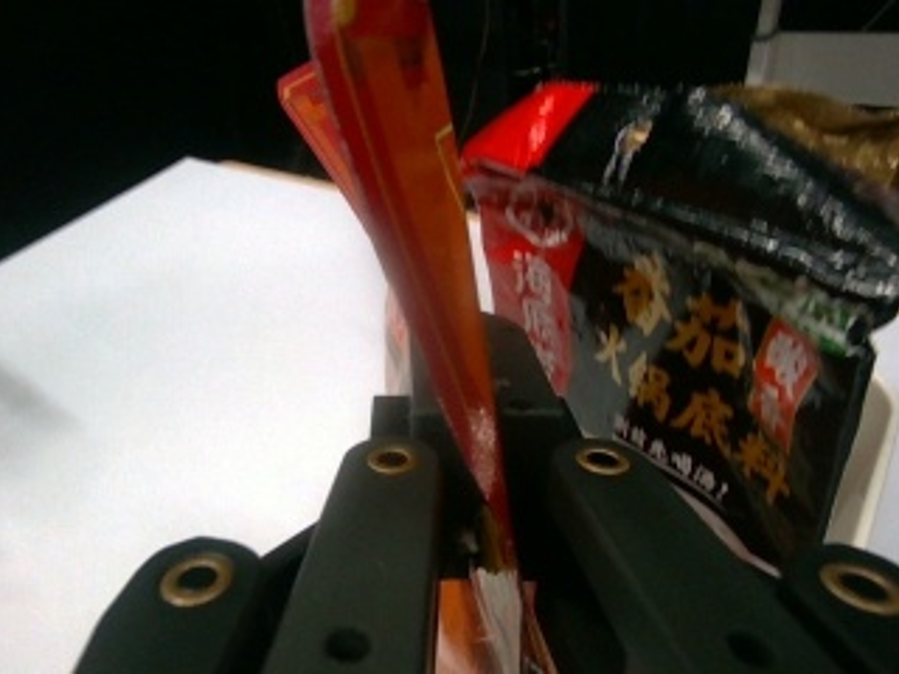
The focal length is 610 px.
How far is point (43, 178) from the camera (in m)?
1.209
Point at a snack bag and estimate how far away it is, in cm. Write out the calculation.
Location: (726, 363)
Endpoints: (494, 123), (861, 406)
Apparent span = sqrt((861 - 494)^2 + (406 - 123)^2) = 463 px
Actual span: about 13.3 cm
Depth = focal length * actual span / apparent span = 610 * 13.3 / 463 = 17.5 cm
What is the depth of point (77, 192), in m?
1.273
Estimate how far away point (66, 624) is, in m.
0.308
